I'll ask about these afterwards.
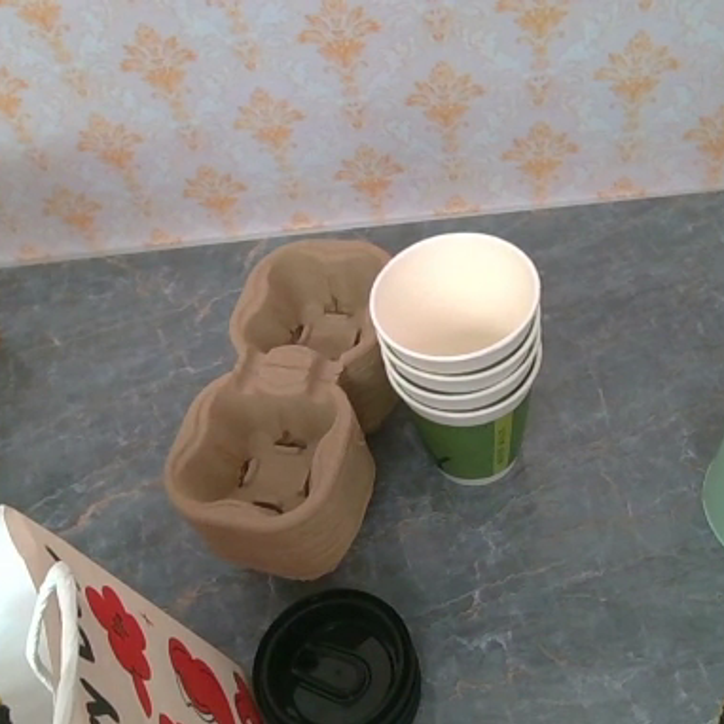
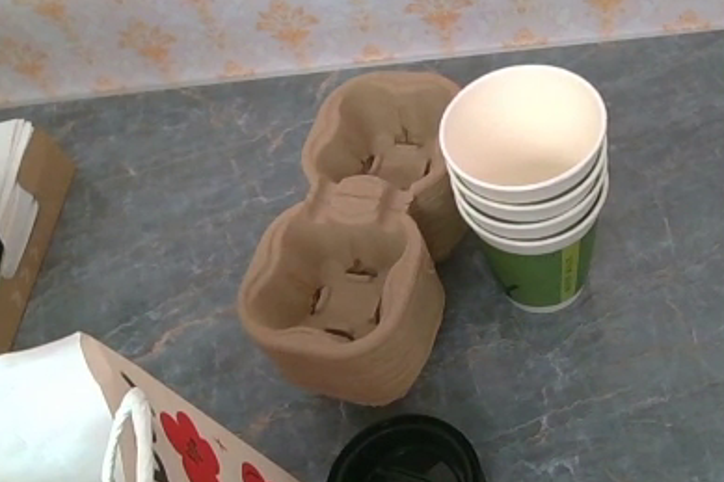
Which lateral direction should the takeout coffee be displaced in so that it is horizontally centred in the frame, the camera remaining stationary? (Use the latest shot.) left
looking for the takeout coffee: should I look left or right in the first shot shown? right
